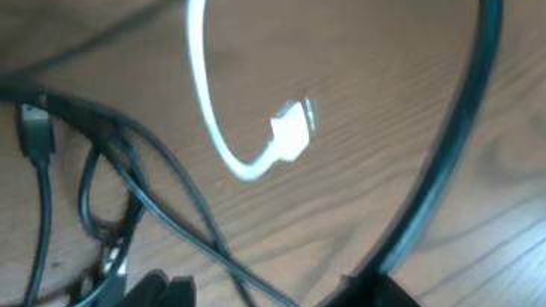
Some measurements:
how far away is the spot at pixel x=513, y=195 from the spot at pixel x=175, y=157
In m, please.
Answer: 0.273 metres
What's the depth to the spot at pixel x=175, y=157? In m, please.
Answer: 0.271 metres
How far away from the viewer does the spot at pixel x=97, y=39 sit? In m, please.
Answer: 0.261 metres
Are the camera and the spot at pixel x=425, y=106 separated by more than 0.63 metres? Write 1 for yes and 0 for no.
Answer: 0
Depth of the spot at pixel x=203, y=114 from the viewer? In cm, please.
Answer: 28.2 centimetres
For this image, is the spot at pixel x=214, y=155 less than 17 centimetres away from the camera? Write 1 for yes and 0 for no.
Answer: 0
